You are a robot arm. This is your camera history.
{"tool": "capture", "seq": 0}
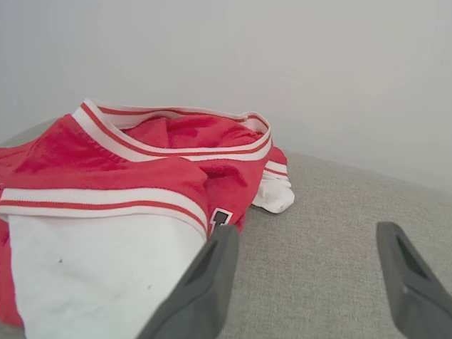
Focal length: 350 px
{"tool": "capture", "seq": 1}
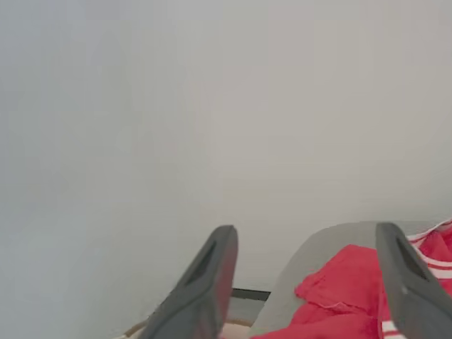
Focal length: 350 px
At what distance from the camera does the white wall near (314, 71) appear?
It's roughly 0.598 metres from the lens.

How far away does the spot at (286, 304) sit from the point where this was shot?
I'd estimate 0.368 metres.

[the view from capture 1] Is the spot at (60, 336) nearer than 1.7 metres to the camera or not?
yes

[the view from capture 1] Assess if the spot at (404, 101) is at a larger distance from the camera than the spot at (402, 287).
yes

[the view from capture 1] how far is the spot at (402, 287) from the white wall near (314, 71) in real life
Somewhere around 0.577 metres.

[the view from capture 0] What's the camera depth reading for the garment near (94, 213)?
That's 0.213 metres.

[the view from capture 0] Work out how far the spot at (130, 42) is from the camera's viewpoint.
Its depth is about 0.588 metres.

